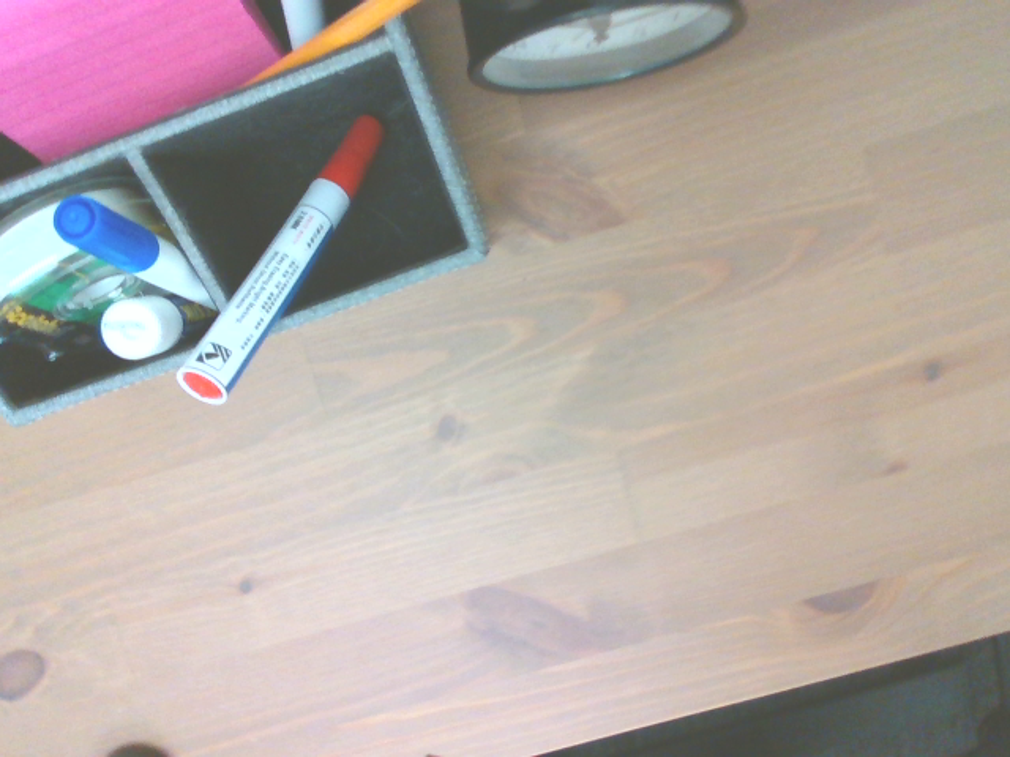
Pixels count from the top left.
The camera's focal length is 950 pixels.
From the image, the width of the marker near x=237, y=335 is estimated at 14 mm.
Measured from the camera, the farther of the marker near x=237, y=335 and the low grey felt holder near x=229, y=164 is the low grey felt holder.
